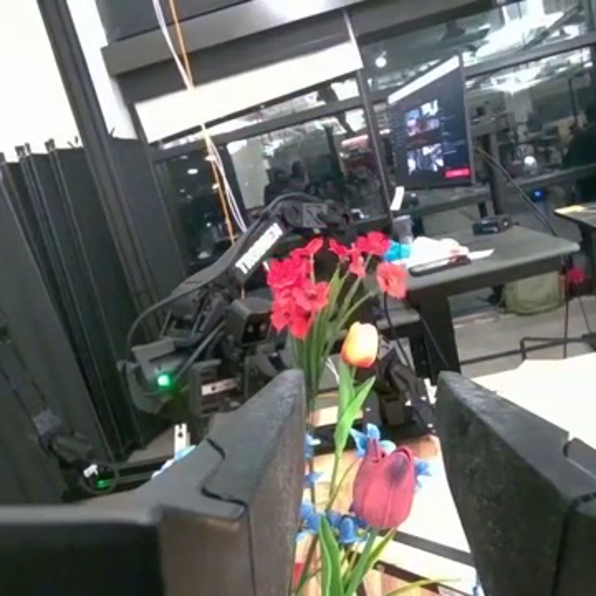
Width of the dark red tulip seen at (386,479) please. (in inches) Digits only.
1.3

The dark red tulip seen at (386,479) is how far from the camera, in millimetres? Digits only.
303

